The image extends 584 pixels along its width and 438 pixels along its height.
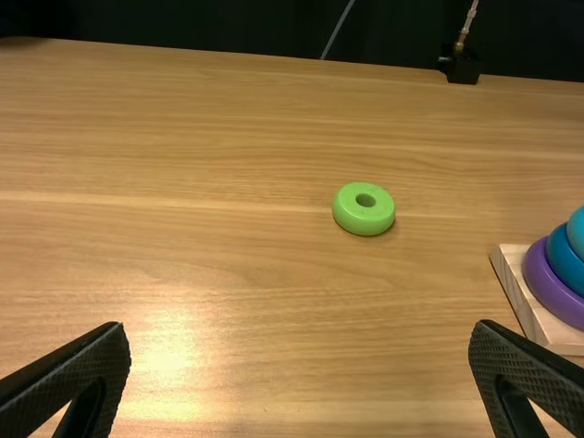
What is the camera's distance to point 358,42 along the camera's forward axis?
0.578 meters

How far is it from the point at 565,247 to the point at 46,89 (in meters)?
0.536

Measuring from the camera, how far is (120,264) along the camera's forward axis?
0.838ft

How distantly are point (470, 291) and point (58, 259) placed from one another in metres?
0.296

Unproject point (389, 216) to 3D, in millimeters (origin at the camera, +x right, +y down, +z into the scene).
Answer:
(78, -2, 288)

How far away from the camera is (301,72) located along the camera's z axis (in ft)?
1.721

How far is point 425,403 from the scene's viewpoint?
0.666 feet

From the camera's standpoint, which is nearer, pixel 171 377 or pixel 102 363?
pixel 102 363

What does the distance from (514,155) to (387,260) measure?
0.247 m

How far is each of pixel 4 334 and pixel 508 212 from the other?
0.397 metres

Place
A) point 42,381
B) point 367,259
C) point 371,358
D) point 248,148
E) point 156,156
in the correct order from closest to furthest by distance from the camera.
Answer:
point 42,381, point 371,358, point 367,259, point 156,156, point 248,148

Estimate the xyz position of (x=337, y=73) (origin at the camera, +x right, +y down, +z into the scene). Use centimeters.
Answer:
(6.7, -21.6, 53.6)

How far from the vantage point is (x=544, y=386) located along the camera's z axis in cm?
6.1

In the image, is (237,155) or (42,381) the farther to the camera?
(237,155)

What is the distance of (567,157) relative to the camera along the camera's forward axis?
41.6 centimetres

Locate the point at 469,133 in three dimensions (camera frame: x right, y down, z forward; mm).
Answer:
(217, -104, 437)

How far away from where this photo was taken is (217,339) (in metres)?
0.221

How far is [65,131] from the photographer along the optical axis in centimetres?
36.8

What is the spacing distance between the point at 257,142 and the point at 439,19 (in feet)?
1.307

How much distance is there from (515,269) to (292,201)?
0.590 feet

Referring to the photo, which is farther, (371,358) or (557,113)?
(557,113)

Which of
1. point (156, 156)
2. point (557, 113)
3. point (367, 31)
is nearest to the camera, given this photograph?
point (156, 156)

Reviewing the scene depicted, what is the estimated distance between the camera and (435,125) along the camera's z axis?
443 millimetres
